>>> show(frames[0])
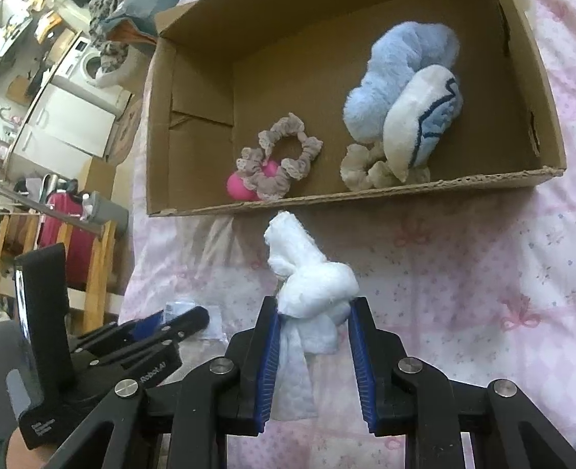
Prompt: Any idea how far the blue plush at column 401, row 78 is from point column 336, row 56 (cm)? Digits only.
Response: 13

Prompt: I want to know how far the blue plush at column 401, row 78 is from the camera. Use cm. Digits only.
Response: 14

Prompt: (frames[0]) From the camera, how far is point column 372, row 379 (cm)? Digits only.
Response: 7

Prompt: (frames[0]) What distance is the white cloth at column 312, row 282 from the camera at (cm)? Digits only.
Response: 11

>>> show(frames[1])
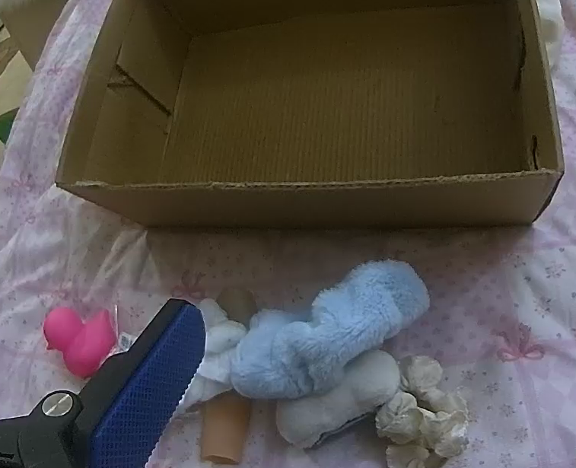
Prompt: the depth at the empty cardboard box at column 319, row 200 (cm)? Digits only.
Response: 23

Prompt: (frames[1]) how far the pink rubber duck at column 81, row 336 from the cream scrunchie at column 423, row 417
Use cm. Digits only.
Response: 21

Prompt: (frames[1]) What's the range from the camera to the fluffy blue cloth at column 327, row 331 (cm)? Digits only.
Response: 19

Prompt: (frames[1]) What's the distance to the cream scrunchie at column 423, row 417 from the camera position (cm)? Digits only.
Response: 17

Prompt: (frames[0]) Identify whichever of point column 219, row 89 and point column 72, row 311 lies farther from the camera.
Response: point column 72, row 311

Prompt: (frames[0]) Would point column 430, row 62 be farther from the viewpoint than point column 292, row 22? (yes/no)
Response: No.

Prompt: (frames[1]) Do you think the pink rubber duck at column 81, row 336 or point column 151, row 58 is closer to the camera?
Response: pink rubber duck at column 81, row 336

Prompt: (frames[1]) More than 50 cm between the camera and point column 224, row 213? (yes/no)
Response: No.

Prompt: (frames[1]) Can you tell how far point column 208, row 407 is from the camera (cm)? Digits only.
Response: 24

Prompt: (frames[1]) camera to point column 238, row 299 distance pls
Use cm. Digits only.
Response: 28

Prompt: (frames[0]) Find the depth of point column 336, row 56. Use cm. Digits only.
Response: 24

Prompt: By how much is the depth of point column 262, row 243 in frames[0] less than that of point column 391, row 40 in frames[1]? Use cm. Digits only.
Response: 4

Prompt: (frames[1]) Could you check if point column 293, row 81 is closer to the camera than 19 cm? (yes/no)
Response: No.

